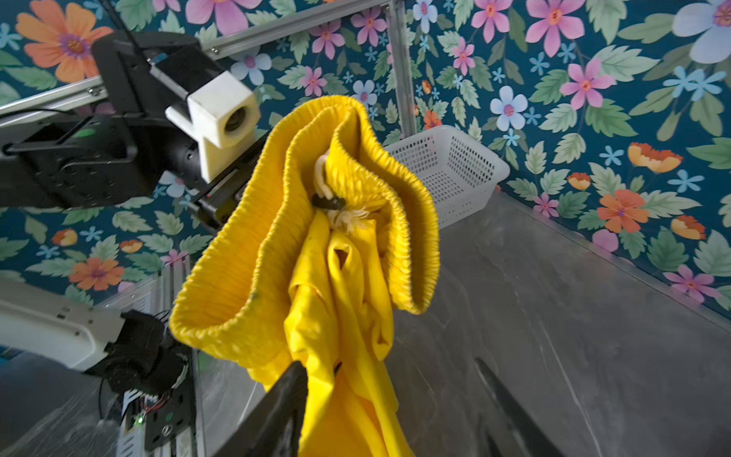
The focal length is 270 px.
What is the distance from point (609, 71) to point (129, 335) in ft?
2.641

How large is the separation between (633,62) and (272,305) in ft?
1.716

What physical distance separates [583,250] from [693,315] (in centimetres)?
16.1

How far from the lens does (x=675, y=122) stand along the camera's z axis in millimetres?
323

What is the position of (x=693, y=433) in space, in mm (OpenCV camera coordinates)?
(391, 231, 295)

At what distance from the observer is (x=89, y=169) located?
0.238 m

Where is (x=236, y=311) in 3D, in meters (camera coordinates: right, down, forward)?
(-0.066, 0.040, 0.144)

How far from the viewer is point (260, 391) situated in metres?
0.467

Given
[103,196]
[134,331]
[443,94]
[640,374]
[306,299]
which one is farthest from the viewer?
[443,94]

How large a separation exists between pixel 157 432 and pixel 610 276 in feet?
2.574

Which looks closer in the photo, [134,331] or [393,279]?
[393,279]

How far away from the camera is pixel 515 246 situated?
522 millimetres

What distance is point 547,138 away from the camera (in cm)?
49.2

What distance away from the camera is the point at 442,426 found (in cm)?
37.0

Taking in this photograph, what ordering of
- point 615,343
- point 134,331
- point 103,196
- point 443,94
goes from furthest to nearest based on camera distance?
1. point 443,94
2. point 134,331
3. point 615,343
4. point 103,196

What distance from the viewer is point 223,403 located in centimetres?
47.0

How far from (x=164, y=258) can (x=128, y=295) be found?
10.4 cm

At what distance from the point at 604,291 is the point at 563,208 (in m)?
0.174

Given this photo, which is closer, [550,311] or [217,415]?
[550,311]

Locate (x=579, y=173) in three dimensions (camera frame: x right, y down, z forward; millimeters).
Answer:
(402, -97, 469)

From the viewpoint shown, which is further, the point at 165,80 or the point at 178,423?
the point at 178,423

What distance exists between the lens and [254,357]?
141 millimetres

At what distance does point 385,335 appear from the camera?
0.155m
